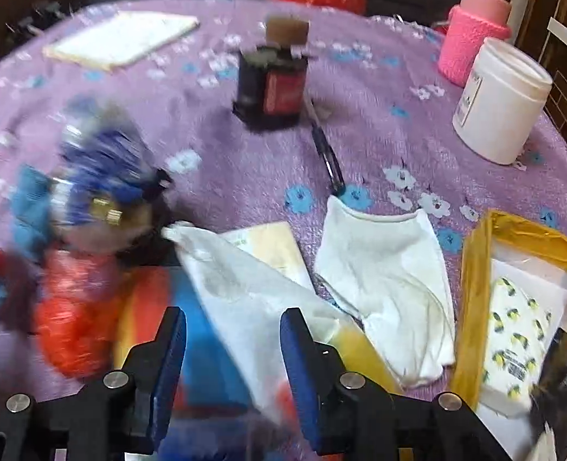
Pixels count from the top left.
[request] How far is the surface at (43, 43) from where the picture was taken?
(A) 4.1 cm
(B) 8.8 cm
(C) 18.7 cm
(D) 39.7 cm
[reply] D
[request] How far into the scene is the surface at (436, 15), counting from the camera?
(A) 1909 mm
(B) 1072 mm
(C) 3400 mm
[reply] B
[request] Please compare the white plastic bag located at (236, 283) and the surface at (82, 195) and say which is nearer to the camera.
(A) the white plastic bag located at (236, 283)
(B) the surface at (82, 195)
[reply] B
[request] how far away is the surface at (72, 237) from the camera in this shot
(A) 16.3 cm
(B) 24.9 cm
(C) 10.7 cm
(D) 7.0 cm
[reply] C
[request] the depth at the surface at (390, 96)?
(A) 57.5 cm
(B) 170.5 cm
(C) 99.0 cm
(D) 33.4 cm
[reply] D
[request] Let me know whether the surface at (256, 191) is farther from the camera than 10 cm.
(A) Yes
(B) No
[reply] A
